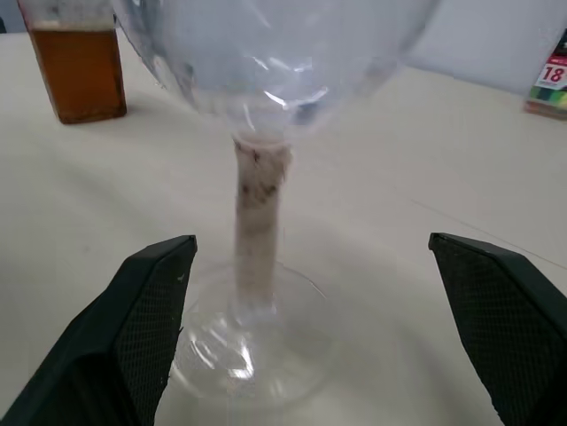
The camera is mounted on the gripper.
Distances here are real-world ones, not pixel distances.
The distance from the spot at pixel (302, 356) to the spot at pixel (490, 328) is 8.1 cm.
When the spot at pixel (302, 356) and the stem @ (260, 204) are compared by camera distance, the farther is the spot at pixel (302, 356).
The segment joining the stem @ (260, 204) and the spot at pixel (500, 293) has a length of 6.2 cm.
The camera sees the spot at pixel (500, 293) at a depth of 7.0 cm.
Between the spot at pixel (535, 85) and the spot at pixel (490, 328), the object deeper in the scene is the spot at pixel (535, 85).
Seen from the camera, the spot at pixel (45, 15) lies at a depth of 26.1 cm.
